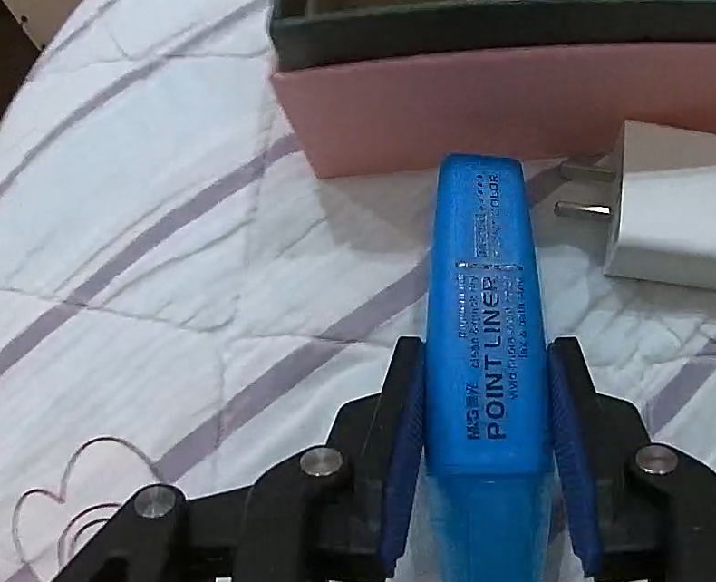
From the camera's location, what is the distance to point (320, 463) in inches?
3.22

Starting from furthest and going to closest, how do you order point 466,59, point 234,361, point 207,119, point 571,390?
point 207,119, point 234,361, point 466,59, point 571,390

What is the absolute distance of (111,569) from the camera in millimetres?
65

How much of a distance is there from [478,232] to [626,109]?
53mm

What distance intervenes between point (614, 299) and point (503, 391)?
0.167ft

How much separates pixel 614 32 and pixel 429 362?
0.270 ft

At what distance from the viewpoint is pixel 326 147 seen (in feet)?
0.48

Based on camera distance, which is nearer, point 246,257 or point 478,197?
point 478,197

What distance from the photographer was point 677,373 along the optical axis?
0.402ft

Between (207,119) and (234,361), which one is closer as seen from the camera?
(234,361)

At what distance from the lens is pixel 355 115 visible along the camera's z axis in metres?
0.14

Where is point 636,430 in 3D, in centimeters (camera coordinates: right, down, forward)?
(4.4, 2.4, 8.1)

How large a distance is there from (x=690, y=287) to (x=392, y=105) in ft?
0.30

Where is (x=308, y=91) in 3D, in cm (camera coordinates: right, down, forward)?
(-1.3, -4.6, 12.6)

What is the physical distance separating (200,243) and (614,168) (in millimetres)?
120

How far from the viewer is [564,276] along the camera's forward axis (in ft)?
0.45

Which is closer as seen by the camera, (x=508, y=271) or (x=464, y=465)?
(x=464, y=465)

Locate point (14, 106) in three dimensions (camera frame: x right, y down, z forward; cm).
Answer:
(-15.8, -7.2, 20.5)

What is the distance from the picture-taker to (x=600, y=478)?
71 millimetres

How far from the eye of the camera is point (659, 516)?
65 millimetres

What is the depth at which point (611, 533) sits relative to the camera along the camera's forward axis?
0.211 ft

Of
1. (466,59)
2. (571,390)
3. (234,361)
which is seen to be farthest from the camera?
(234,361)

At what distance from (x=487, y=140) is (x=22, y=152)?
0.18 meters
